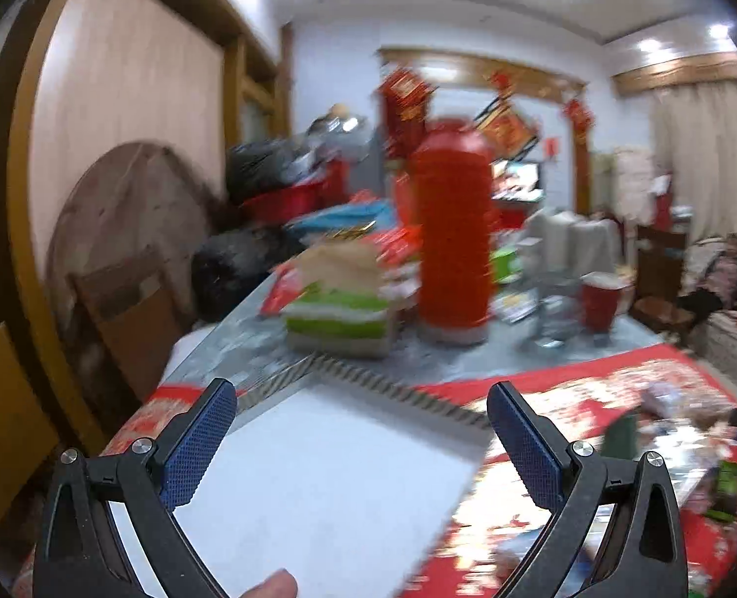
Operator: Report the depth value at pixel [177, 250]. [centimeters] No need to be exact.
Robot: 109 centimeters
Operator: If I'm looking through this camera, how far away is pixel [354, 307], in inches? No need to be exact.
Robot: 15 inches
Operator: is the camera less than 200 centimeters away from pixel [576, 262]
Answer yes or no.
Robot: yes
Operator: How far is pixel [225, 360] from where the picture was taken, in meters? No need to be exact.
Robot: 0.38 meters
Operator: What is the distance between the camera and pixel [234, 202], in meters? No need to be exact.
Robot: 1.37 meters
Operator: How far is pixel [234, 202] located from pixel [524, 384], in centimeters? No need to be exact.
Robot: 149 centimeters
